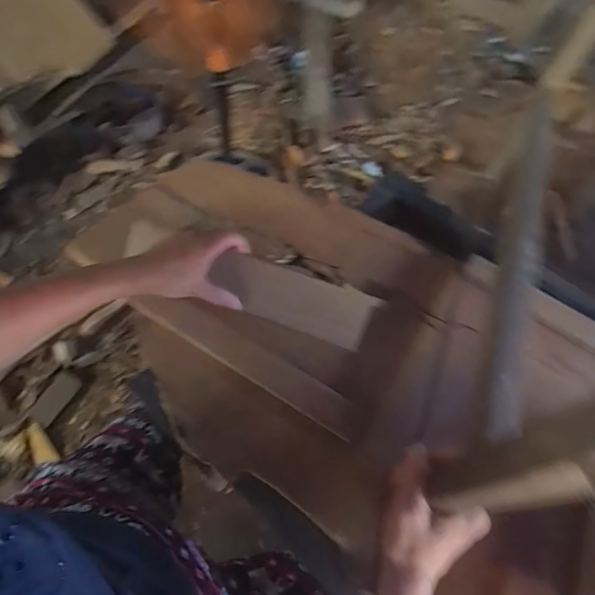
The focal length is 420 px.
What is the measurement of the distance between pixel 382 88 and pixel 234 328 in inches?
71.22

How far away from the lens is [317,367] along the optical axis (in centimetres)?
50.4

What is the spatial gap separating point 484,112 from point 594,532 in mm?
1891

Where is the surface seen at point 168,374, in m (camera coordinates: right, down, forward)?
(-0.154, 0.092, 0.498)

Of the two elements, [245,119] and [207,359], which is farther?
[245,119]

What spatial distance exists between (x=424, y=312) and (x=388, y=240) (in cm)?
12.3

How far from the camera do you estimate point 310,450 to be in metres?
0.454

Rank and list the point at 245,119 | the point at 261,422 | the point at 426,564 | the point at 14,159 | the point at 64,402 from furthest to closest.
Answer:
1. the point at 245,119
2. the point at 14,159
3. the point at 64,402
4. the point at 261,422
5. the point at 426,564

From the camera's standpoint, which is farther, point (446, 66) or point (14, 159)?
point (446, 66)

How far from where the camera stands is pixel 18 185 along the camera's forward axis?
160.1 cm

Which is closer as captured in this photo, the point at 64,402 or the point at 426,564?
the point at 426,564

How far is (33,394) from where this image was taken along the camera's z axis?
120.6 centimetres

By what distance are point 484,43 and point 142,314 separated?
2.341m

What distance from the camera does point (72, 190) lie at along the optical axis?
5.340 feet

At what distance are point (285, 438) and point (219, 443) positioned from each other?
0.071m

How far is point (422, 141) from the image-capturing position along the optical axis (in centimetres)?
178.4

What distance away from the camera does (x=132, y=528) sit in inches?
15.59

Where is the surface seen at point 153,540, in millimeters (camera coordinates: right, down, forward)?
(-137, 231, 396)

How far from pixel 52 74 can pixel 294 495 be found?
5.684 feet

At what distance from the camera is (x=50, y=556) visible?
244mm

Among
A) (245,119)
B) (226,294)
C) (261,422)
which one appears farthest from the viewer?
(245,119)

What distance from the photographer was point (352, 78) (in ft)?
6.474

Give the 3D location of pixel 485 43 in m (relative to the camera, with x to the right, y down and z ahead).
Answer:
(0.945, -1.275, 2.101)
